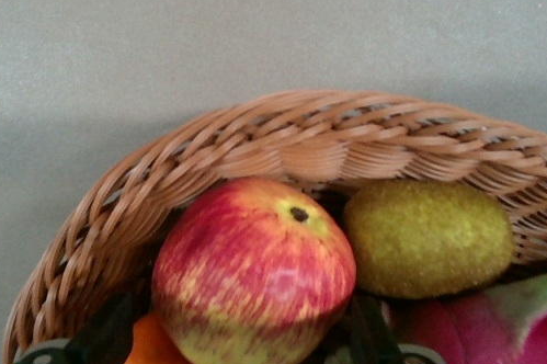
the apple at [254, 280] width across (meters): 0.063
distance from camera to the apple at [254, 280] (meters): 0.131
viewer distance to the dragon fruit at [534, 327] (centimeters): 14.0
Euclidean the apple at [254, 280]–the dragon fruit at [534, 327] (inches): 3.7
